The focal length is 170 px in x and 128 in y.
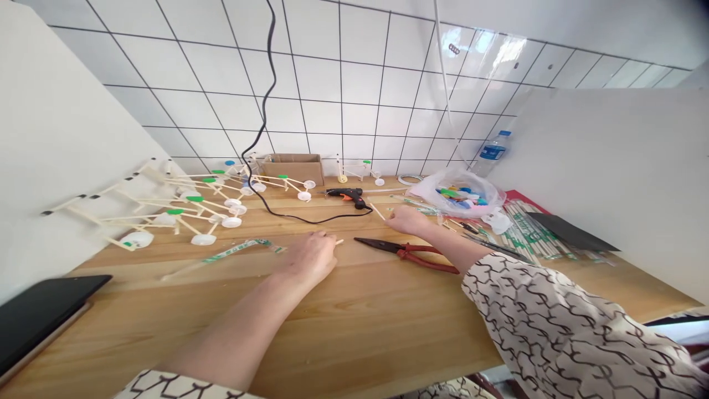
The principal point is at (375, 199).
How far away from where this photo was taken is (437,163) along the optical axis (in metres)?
0.675

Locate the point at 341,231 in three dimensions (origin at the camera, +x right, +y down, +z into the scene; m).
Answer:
(-0.074, 0.093, 0.380)

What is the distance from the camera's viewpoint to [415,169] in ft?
2.188

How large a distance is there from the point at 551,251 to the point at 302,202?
0.593 metres

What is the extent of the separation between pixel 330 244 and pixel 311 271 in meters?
0.054

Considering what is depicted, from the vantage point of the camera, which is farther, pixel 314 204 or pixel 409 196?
pixel 409 196

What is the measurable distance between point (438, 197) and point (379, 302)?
1.078 feet

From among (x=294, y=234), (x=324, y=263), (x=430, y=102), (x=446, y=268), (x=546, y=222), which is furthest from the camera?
(x=430, y=102)

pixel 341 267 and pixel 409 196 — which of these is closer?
pixel 341 267

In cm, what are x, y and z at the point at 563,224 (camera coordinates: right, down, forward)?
(47.0, 8.2, 43.1)

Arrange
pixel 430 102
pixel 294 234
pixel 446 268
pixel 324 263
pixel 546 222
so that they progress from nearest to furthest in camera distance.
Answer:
pixel 324 263
pixel 446 268
pixel 294 234
pixel 546 222
pixel 430 102

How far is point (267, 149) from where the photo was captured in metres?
0.510

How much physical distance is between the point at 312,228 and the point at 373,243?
144mm

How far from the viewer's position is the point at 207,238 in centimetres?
31.8

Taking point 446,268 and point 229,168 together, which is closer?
point 446,268

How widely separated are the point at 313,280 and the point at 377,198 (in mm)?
327

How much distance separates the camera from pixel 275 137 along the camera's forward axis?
49.1 cm

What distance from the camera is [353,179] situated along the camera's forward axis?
2.023 ft

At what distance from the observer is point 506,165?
0.604m

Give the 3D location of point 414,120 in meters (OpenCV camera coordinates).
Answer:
(0.120, -0.315, 0.521)

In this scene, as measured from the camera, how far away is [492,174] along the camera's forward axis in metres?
0.631

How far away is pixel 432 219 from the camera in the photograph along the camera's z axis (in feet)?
1.475

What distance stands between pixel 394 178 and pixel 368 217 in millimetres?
266
